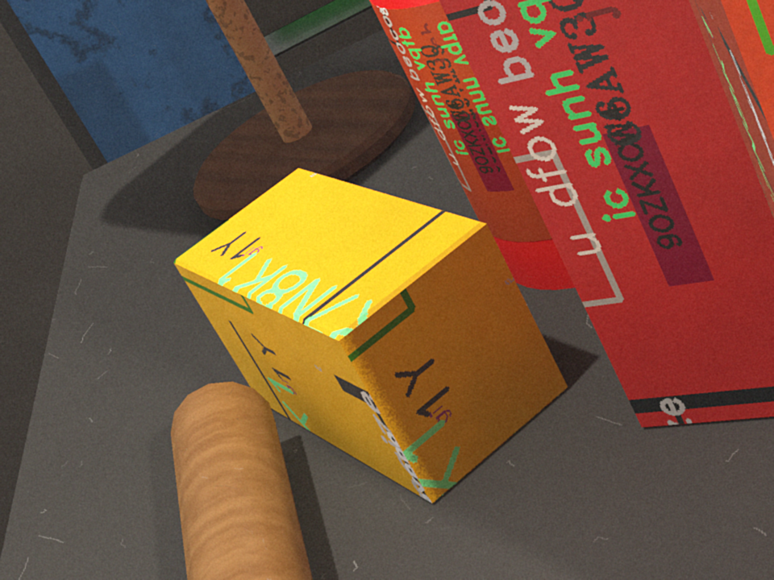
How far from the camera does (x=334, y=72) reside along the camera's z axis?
0.577 meters

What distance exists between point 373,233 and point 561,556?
0.085 meters

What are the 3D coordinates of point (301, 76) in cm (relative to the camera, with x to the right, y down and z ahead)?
(-3.3, -8.1, 59.0)

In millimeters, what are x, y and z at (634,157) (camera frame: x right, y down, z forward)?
(44, -24, 277)

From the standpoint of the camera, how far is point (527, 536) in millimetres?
308

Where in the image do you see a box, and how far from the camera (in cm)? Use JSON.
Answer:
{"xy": [376, 326], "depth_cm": 31.3}

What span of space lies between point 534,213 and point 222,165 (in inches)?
7.31

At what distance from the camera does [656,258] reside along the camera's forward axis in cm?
29.0

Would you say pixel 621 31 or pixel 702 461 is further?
pixel 702 461

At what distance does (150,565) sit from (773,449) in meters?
0.148

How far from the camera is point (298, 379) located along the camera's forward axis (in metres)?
0.353

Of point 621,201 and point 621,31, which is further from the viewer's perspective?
point 621,201

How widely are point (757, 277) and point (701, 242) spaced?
0.47 inches

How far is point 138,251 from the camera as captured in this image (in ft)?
1.704

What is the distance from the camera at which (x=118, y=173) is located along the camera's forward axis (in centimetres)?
59.2

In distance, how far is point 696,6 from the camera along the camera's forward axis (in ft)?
0.712

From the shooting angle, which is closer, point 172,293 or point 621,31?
point 621,31

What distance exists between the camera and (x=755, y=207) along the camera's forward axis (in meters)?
0.274
